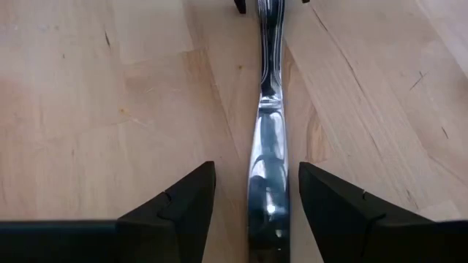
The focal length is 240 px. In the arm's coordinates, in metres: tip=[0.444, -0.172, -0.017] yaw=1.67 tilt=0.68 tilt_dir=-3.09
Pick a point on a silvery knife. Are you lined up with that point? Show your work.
Silvery knife: pixel (267, 139)
Going straight down, the gripper lands at: (257, 174)
Gap right in the picture ~ 0.002 m
Gap up in the picture ~ 0.012 m
Picture right, in the arm's axes = (cos(yaw), sin(yaw)) = (cos(1.67), sin(1.67)) = (-0.099, 0.995)
Picture up, in the arm's axes = (-sin(yaw), cos(yaw)) = (-0.995, -0.099)
Move = gap right * picture right + gap up * picture up = 0.002 * (-0.099, 0.995) + 0.012 * (-0.995, -0.099) = (-0.012, 0.001) m
Target = tip + move = (0.444, -0.172) + (-0.012, 0.001) = (0.432, -0.171) m
Distance to move = sqrt((-0.012)**2 + 0.001**2) = 0.012 m
Lined up (within 0.02 m)? 0.012 < 0.02, so yes
